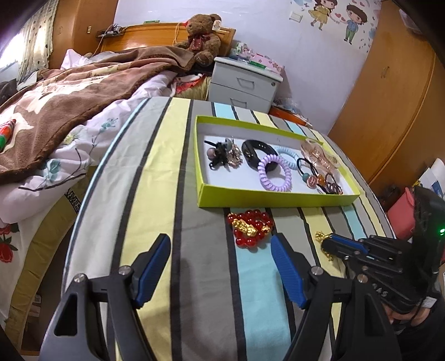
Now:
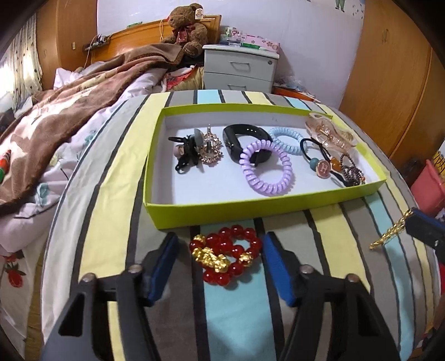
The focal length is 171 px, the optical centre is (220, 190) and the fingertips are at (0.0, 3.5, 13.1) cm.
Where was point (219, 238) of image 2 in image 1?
[245, 216]
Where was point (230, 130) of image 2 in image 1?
[249, 144]
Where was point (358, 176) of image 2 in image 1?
[337, 190]
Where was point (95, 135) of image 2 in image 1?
[122, 124]
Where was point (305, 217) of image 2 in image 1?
[298, 211]
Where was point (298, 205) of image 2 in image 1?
[294, 203]
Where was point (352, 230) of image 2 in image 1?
[330, 226]
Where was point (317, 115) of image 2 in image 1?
[311, 141]
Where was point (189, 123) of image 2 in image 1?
[215, 132]
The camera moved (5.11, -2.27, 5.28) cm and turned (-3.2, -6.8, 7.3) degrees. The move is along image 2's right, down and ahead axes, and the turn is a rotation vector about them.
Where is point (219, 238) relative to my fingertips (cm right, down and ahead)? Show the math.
Same point in image 1: (245, 216)
Lens distortion: small
Corrected for the turn = (245, 216) rotated by (3.2, 6.8, -7.3) degrees = (269, 202)
Disparity in x = 269 - 219 = 50 px
Pixels from centre = 269 - 220 = 49 px
Depth = (focal length × move right - pixels from centre × move ahead) / disparity = (171 × 5.11 - 49 × 5.28) / 50 = (873.81 - 258.72) / 50 = 615.09 / 50 = 12.3 cm
Right of the camera = (x - centre x) × depth / focal length = (219 - 220) × 12.3 / 171 = -0.1 cm
Down from the camera = (y - centre y) × depth / focal length = (238 - 190) × 12.3 / 171 = 3.5 cm
From the fingertips = (right, down, depth) - fingertips = (-0.1, 3.5, 12.3) - (0.0, 3.5, 13.1) = (-0.1, 0.0, -0.8) cm
If I closed now, would that point be between the fingertips? yes
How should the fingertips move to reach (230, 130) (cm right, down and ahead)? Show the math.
Same point in image 1: (249, 144)
Lens distortion: small
Corrected for the turn = (249, 144) rotated by (3.2, 6.8, -7.3) degrees = (264, 127)
Disparity in x = 264 - 230 = 34 px
Pixels from centre = 264 - 220 = 44 px
Depth = (focal length × move right - pixels from centre × move ahead) / disparity = (171 × 5.11 - 44 × 5.28) / 34 = (873.81 - 232.32) / 34 = 641.49 / 34 = 18.9 cm
Right of the camera ≈ 1.2 cm
Down from the camera ≈ -7.0 cm
From the fingertips = (right, down, depth) - fingertips = (1.2, -7.0, 18.9) - (0.0, 3.5, 13.1) = (1.2, -10.5, 5.8) cm
If I closed now, would that point be between the fingertips? no
